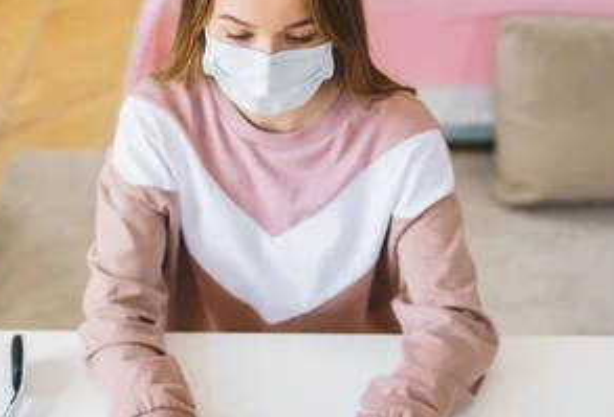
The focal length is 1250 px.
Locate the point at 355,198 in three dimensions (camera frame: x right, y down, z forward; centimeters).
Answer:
(5, -1, 136)

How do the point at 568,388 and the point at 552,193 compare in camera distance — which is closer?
the point at 568,388

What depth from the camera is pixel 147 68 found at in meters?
2.47

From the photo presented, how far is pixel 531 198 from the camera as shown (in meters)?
2.64

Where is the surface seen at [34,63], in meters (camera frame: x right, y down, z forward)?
(-0.68, -0.36, 3.15)

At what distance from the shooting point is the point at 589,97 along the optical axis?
8.44 feet

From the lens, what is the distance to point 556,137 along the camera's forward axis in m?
2.59

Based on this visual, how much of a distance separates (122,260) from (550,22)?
1.49m

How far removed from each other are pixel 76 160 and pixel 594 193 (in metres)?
1.13

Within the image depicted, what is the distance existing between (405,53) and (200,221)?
131 cm

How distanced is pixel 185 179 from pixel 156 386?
0.26 m

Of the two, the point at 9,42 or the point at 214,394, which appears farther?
the point at 9,42

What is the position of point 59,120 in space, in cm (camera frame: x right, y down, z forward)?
(-58, -20, 294)

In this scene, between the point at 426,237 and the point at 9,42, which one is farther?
the point at 9,42

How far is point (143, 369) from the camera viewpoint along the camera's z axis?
1.22 meters

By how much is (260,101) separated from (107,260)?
233 millimetres

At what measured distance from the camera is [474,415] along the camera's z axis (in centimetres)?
125

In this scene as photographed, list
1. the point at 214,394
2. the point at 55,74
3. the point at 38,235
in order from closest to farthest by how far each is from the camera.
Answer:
the point at 214,394 < the point at 38,235 < the point at 55,74

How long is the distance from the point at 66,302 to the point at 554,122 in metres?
1.05

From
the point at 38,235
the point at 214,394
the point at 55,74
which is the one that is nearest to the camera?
the point at 214,394

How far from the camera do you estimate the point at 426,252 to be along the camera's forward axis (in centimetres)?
134

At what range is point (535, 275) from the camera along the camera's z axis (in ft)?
8.22

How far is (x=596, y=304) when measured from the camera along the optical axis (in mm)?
2446
